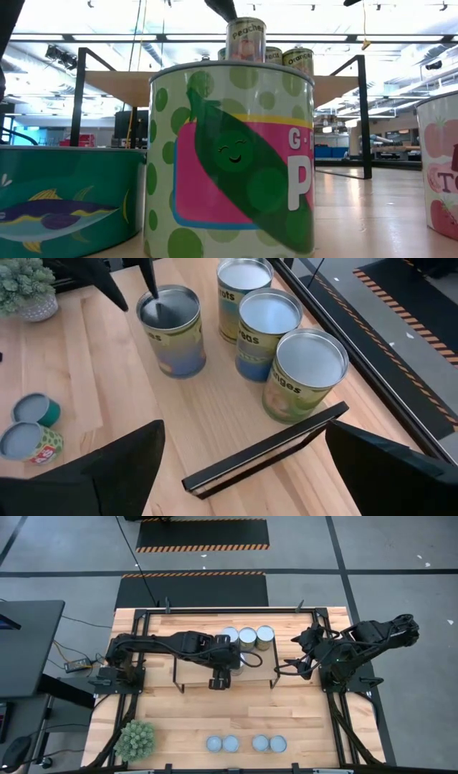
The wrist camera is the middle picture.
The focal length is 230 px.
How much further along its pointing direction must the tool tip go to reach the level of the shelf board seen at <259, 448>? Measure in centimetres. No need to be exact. 11 centimetres
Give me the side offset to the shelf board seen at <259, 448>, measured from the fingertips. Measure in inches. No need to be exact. 1 inch to the right
